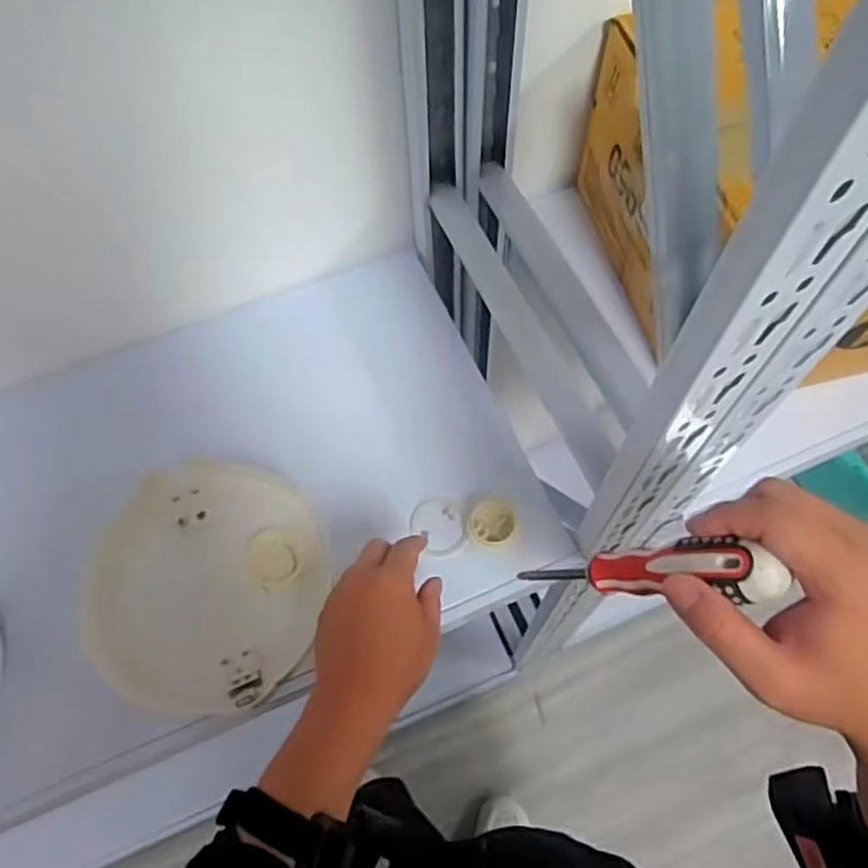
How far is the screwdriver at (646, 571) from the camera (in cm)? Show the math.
Edges: (520, 572), (784, 595)
True size across the view ≈ 14.6 cm
Apparent size = √((784 − 520)² + (595 − 572)²) = 265 px
Focal length ≈ 690 px
Distance = focal length × true size ÷ apparent size = 690 × 14.6 ÷ 265 = 38.0 cm
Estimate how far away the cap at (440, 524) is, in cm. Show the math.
Edges: (436, 498), (436, 557)
True size across the view ≈ 5.6 cm
Apparent size = 557 − 498 = 59 px
Distance = focal length × true size ÷ apparent size = 690 × 5.6 ÷ 59 = 65.5 cm
